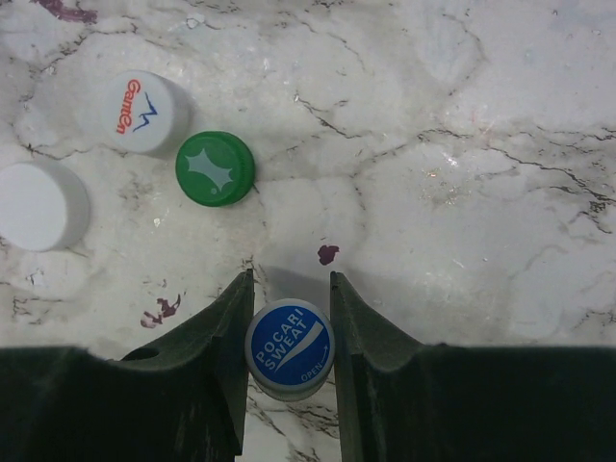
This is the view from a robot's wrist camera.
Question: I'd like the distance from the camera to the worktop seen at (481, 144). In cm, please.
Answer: Around 14.2 centimetres

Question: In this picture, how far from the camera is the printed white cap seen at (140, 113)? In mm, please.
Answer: Around 143 millimetres

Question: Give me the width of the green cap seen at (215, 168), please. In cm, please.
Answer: Around 3.1 centimetres

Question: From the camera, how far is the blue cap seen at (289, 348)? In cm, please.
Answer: Around 11.2 centimetres

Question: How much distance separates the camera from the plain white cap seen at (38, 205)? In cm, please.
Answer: Around 15.9 centimetres

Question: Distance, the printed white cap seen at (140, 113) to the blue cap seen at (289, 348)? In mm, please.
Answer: Around 105 millimetres

